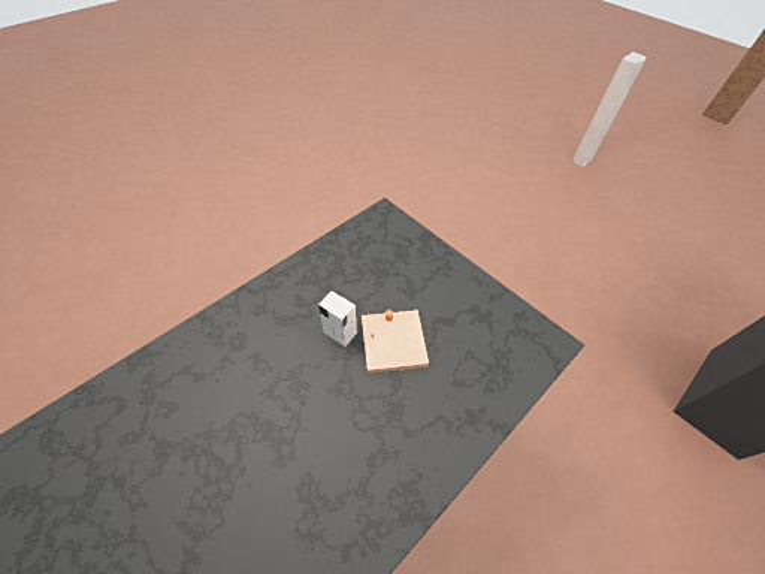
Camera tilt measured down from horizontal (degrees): 54
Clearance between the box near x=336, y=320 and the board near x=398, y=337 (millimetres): 12
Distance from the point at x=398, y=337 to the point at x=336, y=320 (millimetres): 128
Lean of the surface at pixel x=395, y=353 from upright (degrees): 90
